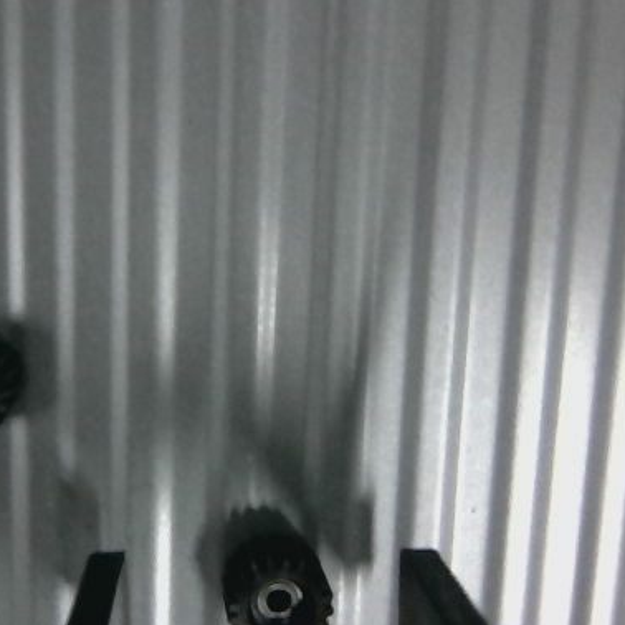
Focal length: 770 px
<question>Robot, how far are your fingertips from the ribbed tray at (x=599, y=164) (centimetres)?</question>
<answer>Estimated at 11.1cm.</answer>
